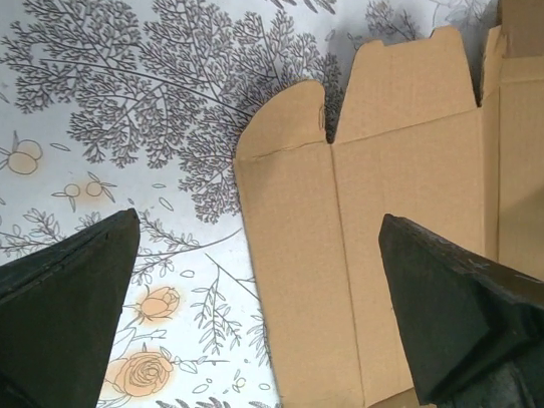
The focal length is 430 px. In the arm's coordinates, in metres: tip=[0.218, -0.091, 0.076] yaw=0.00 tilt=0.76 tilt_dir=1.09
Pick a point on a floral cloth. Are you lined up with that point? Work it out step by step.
Floral cloth: at (66, 56)
Spot straight below the gripper: (204, 182)
Error right in the picture: about -0.057 m
Error up in the picture: about 0.058 m
Picture right, in the arm's axes = (cos(yaw), sin(yaw)) = (cos(0.00), sin(0.00)) = (1.000, 0.000)
Picture up, in the arm's axes = (-sin(yaw), cos(yaw)) = (0.000, 1.000)
Move = error right * picture right + error up * picture up = -0.057 * (1.000, 0.000) + 0.058 * (0.000, 1.000) = (-0.057, 0.058) m
New position = tip + move = (0.218, -0.091) + (-0.057, 0.058) = (0.161, -0.033) m
Distance to move = sqrt((-0.057)^2 + 0.058^2) = 0.081 m
Lined up (within 0.02 m)? 0.081 >= 0.02, so no
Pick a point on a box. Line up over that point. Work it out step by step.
Box: at (539, 171)
Spot straight below the gripper: (204, 182)
Error right in the picture: about 0.223 m
Error up in the picture: about -0.010 m (as if seen from straight overhead; perspective puts the point's pixel above the landing spot)
Picture right, in the arm's axes = (cos(yaw), sin(yaw)) = (cos(0.00), sin(0.00)) = (1.000, 0.000)
Picture up, in the arm's axes = (-sin(yaw), cos(yaw)) = (0.000, 1.000)
Move = error right * picture right + error up * picture up = 0.223 * (1.000, 0.000) + (-0.010) * (0.000, 1.000) = (0.223, -0.010) m
New position = tip + move = (0.218, -0.091) + (0.223, -0.010) = (0.441, -0.101) m
Distance to move = sqrt(0.223^2 + (-0.010)^2) = 0.223 m
Lined up already (within 0.02 m)? 0.223 >= 0.02, so no
